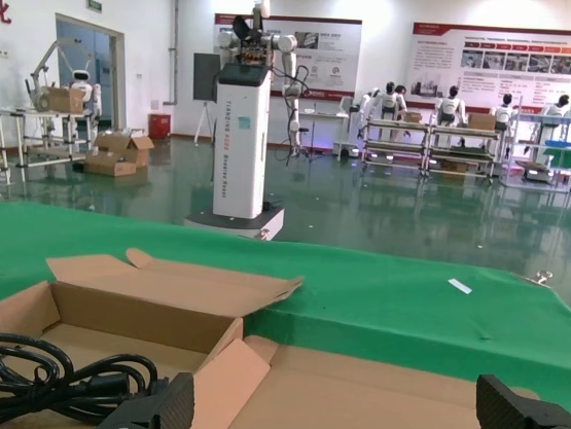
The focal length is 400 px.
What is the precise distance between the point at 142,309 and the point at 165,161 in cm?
550.0

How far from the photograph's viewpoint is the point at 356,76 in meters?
6.313

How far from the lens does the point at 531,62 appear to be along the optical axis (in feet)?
18.843

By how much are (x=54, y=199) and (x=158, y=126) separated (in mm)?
3458

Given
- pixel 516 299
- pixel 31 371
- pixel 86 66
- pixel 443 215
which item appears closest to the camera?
pixel 31 371

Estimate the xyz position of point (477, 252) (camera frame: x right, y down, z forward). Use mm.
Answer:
(1524, 302, 3112)

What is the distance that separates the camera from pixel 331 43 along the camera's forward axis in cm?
624.2

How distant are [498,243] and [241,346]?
3.479m

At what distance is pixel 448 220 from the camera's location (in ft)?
12.706

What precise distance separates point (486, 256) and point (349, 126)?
3772 millimetres

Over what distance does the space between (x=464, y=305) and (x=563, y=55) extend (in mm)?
6740

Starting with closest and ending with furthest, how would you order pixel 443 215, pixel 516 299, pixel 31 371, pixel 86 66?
pixel 31 371 < pixel 516 299 < pixel 443 215 < pixel 86 66

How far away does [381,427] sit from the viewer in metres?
0.358

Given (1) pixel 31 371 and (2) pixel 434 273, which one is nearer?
(1) pixel 31 371

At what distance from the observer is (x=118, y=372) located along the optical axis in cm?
37.0

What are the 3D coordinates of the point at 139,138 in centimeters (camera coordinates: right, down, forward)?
(-182.9, -95.5, 514.3)

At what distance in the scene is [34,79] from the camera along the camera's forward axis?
4.937 metres

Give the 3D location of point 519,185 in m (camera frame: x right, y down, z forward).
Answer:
(3.288, -0.406, 5.495)

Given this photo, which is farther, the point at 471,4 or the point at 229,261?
the point at 471,4

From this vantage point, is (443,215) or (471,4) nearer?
(443,215)

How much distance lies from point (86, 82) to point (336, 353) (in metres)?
5.755

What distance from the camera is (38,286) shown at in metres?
0.484

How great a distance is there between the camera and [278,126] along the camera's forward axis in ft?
20.667
